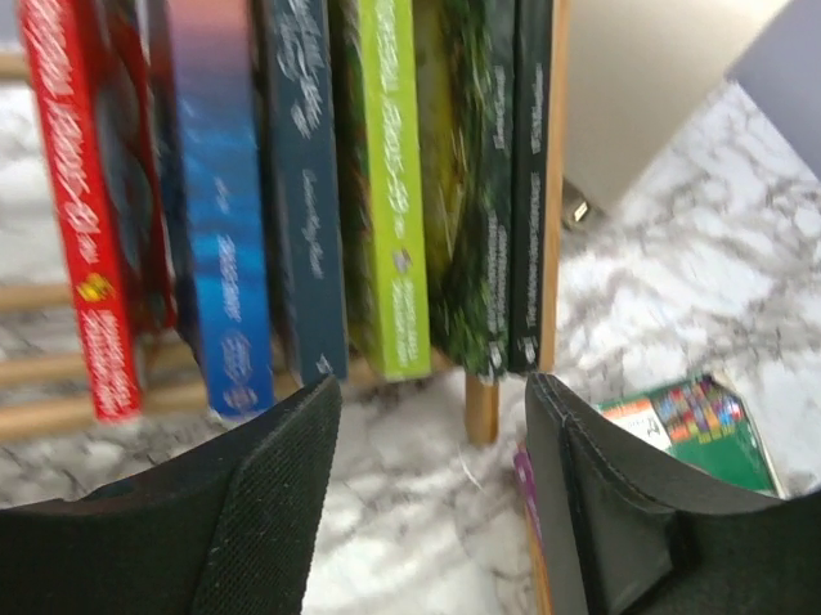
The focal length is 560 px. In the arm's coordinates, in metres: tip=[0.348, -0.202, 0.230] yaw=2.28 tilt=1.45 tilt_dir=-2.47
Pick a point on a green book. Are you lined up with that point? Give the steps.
Green book: at (391, 147)
Where the gripper would land if lowered vertically: (339, 540)
Gap right in the picture ≈ -0.013 m (measured parallel to the ground, though from here the point appears right of the landing spot)
Gap up in the picture ≈ 0.117 m
Picture right, in the arm's axes = (cos(yaw), sin(yaw)) = (cos(2.28), sin(2.28)) = (-0.651, 0.759)
Picture up, in the arm's axes = (-sin(yaw), cos(yaw)) = (-0.759, -0.651)
Move = gap right * picture right + gap up * picture up = -0.013 * (-0.651, 0.759) + 0.117 * (-0.759, -0.651) = (-0.080, -0.086) m
New position = tip + move = (0.348, -0.202) + (-0.080, -0.086) = (0.268, -0.288) m
Length of the move = sqrt((-0.080)^2 + (-0.086)^2) = 0.117 m
Lined up (within 0.02 m)? 0.117 >= 0.02, so no
